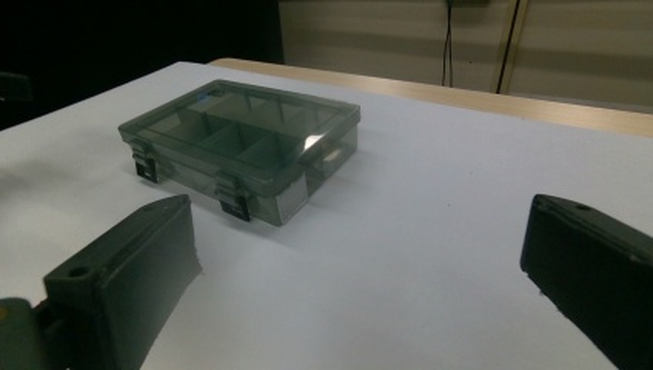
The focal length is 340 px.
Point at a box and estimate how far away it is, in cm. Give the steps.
Location: (257, 139)
Endpoints: (119, 129), (336, 168)
Apparent span = √((336 − 119)² + (168 − 129)²) = 220 px
Actual span ≈ 21.3 cm
Depth = focal length × actual span ÷ apparent span = 340 × 21.3 ÷ 220 = 32.9 cm
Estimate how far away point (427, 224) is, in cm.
24.7
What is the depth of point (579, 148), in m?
0.303
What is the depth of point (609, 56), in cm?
118.4
